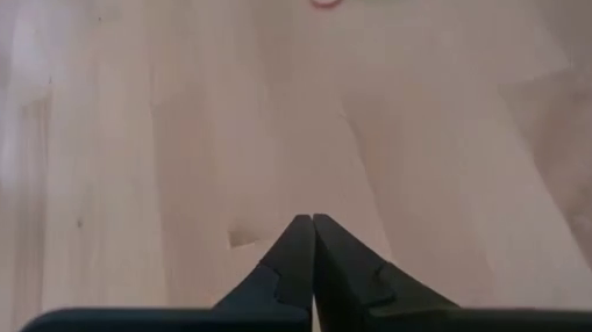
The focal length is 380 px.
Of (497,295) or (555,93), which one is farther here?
(555,93)

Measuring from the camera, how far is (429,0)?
0.943ft

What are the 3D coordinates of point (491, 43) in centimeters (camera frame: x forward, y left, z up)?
(26.4, -13.1, 8.2)

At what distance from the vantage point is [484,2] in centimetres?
27.9

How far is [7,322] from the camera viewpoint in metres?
0.239

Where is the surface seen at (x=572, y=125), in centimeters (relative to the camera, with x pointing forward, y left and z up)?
(23.2, -16.2, 2.3)

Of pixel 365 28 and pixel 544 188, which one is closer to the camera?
pixel 544 188

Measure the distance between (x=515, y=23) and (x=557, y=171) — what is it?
10.9 cm

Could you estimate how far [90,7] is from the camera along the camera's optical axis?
0.355m

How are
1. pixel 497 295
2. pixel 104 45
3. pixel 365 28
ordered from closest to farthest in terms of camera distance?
pixel 497 295
pixel 365 28
pixel 104 45

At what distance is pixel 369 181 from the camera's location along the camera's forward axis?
0.239 m

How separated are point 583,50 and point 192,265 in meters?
0.282

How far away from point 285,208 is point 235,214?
33 millimetres

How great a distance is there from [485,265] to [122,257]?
222mm

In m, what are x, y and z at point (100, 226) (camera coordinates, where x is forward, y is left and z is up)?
(0.257, 0.139, -0.043)

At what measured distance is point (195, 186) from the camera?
0.845 feet

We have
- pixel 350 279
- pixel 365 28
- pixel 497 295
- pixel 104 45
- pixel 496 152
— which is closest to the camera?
pixel 350 279

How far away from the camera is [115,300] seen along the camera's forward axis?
234 millimetres

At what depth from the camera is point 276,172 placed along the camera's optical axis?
25.2 centimetres

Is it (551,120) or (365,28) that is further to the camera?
(365,28)

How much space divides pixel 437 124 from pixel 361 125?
0.048 m

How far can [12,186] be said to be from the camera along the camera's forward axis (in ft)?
0.936

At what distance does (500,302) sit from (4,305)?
31.4 centimetres
